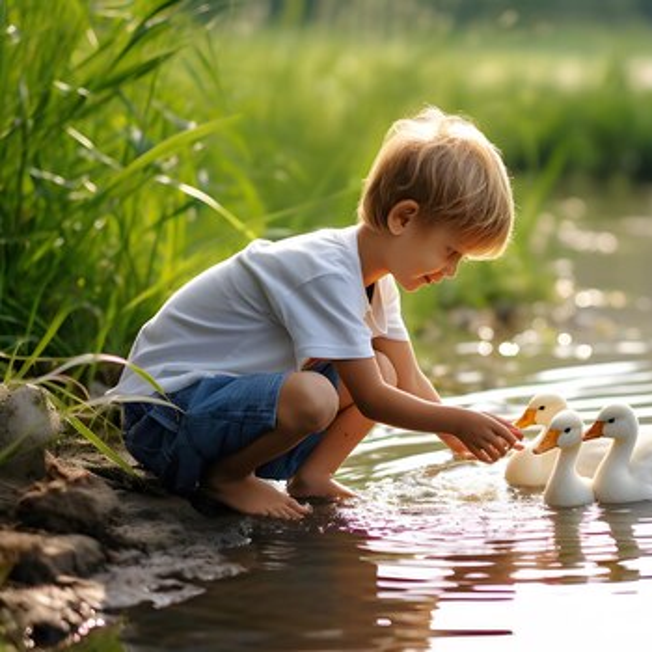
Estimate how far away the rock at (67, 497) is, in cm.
427.3
